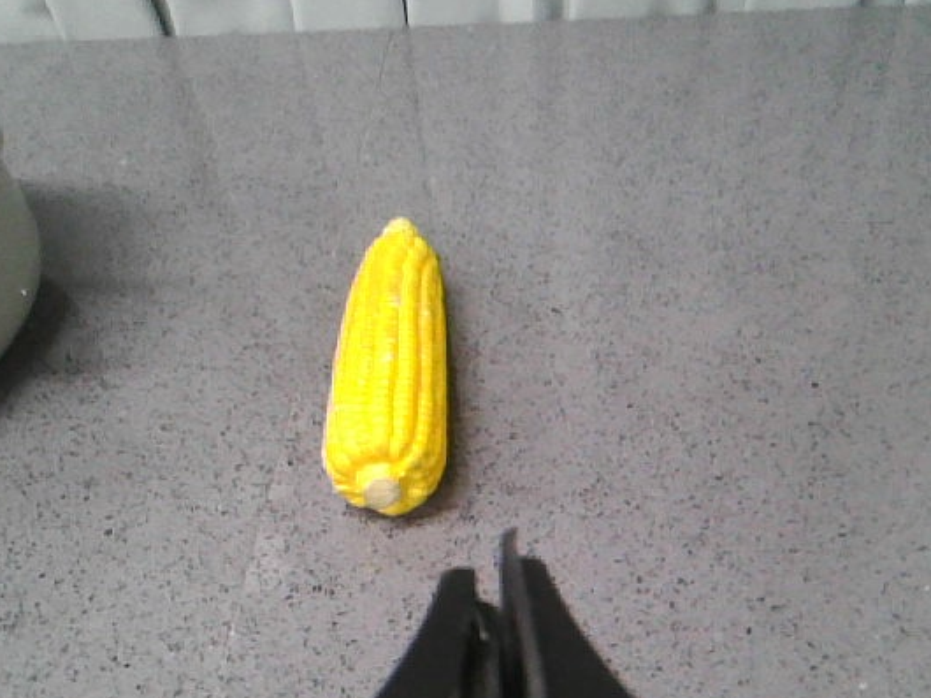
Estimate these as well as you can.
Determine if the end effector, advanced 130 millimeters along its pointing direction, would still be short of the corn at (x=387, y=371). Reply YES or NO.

YES

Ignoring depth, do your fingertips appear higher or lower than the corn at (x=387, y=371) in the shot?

Lower

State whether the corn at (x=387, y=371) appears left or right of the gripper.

Left

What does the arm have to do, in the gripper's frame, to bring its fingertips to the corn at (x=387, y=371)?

41 millimeters left, then 42 millimeters down, then 228 millimeters forward

